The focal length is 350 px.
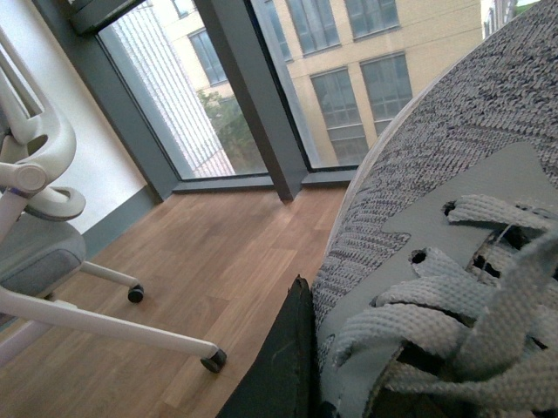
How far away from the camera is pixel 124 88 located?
151.5 cm

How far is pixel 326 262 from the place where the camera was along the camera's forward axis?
0.090 meters

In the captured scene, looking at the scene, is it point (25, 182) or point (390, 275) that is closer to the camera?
point (390, 275)

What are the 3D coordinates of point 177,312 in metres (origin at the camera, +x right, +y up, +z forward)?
(-0.309, -0.300, 1.060)

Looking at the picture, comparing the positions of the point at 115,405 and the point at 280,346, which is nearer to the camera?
the point at 280,346

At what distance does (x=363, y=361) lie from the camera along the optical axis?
6.3 cm

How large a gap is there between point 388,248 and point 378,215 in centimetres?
1.1

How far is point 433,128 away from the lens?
0.094m

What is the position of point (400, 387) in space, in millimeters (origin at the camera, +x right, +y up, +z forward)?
(21, -30, 60)

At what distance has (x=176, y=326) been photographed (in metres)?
1.003

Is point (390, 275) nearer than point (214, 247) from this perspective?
Yes

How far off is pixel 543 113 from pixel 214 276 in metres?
1.140

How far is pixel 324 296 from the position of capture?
81 mm

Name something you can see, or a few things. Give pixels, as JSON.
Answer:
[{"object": "white-framed office chair", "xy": [35, 218]}]

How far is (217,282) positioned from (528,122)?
43.32 inches

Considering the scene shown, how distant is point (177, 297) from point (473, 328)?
1.153 m

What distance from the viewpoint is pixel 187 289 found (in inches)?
45.10

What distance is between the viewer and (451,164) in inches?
3.28
